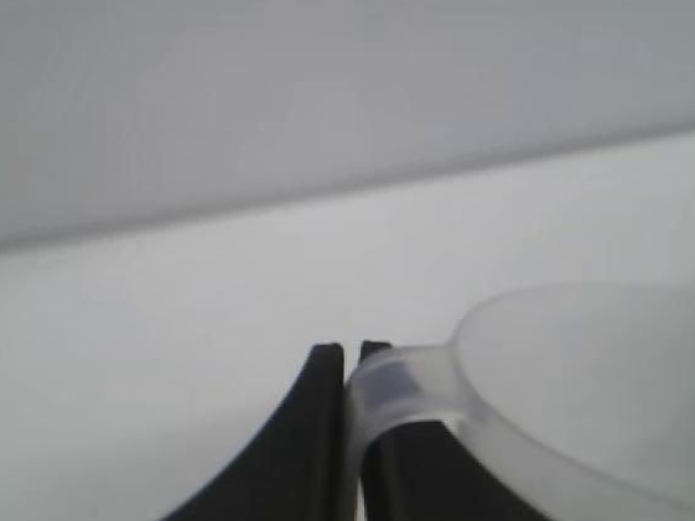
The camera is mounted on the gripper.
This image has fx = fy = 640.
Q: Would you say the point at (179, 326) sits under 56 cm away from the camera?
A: Yes
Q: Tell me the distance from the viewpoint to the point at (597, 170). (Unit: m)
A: 0.323 m
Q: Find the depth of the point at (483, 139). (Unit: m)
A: 0.367 m
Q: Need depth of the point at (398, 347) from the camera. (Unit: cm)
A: 22.9 cm
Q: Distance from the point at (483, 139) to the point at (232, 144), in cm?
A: 14.5 cm
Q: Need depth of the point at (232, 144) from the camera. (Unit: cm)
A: 32.0 cm
